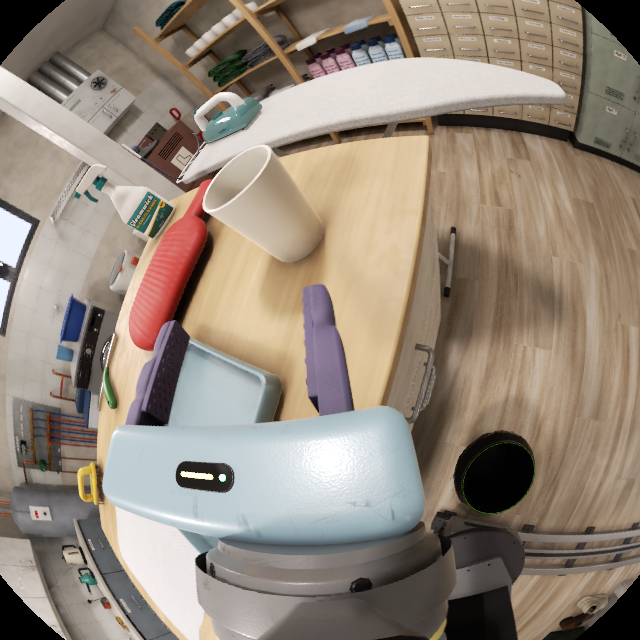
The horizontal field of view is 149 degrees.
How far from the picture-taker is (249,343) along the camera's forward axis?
0.859 ft

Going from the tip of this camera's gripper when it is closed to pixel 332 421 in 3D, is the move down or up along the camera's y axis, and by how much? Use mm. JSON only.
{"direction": "down", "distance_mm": 34}

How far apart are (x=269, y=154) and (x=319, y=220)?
0.098m

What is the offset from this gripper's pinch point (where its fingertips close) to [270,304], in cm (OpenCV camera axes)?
(-4.7, -0.7, 14.5)

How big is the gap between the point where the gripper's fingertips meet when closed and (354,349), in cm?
10.1

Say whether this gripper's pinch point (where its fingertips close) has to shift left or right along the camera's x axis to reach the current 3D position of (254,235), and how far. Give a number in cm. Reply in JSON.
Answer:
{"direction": "left", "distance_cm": 5.3}

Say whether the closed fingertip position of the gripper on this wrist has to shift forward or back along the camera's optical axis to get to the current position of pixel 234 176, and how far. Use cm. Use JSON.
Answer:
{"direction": "forward", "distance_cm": 9.3}

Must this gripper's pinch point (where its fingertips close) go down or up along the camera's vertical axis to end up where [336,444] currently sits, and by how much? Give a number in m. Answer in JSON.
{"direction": "down", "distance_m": 0.038}

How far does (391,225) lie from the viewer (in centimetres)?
22.3

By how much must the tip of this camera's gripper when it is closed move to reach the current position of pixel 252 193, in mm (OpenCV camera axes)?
(-44, -87, 48)

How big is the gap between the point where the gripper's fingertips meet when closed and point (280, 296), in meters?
0.147

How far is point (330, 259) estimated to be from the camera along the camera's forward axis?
24.4 cm

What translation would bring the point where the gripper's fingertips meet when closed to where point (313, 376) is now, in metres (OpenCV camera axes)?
(0.005, 0.028, -0.038)

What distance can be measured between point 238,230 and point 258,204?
0.130ft

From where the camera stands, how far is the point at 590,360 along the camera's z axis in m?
0.599

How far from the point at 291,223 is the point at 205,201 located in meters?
0.085

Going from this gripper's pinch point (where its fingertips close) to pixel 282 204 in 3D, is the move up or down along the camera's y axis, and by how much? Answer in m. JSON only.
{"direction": "up", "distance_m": 0.088}

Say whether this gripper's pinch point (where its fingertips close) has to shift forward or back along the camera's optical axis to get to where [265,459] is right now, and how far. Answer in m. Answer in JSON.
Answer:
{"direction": "back", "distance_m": 0.068}

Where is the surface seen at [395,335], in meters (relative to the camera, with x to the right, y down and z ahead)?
(0.061, 0.013, 0.193)

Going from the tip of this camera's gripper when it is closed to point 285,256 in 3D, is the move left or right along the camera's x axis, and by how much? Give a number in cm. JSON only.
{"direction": "left", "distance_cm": 2.9}
